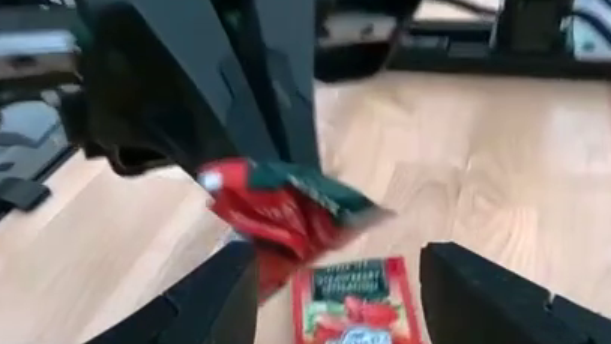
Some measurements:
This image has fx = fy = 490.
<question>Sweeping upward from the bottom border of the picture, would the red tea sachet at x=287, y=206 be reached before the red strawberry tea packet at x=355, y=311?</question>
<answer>No</answer>
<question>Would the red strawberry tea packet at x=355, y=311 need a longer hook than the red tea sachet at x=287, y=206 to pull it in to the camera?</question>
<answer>Yes</answer>
